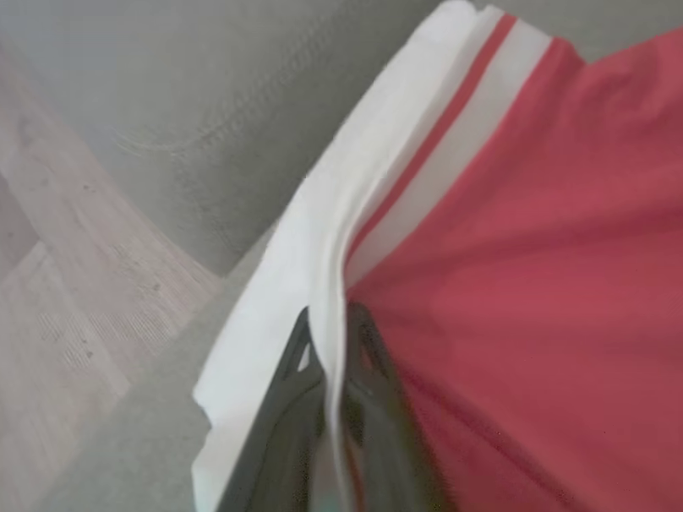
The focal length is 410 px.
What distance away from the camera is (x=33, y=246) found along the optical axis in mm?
831

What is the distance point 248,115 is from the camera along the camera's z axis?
291mm

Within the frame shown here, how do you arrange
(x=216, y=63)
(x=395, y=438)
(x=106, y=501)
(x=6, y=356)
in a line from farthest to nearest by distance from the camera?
1. (x=6, y=356)
2. (x=216, y=63)
3. (x=106, y=501)
4. (x=395, y=438)

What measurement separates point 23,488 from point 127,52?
2.235ft

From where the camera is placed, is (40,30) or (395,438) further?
(40,30)

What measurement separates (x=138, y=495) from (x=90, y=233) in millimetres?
762

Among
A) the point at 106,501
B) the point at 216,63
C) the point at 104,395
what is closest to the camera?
the point at 106,501

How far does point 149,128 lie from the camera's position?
306 millimetres

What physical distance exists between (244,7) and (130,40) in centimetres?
10.3

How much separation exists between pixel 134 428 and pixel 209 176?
182mm

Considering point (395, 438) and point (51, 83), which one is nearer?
point (395, 438)

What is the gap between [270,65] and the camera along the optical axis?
11.51 inches

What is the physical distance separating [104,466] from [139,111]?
9.80 inches

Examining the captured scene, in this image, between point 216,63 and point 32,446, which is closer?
point 216,63

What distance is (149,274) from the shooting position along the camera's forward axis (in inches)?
27.29

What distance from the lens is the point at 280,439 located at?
67 millimetres

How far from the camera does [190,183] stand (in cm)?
30.4

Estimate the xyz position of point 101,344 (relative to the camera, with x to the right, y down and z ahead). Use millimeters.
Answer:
(-401, 147, 665)

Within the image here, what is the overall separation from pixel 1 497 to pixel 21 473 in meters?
0.052

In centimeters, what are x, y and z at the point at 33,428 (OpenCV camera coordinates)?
(-51.1, 28.6, 64.0)

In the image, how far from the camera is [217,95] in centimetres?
29.1

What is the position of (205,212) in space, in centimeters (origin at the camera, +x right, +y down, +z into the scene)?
(-10.4, -3.3, 31.8)

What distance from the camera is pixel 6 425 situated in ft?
2.168
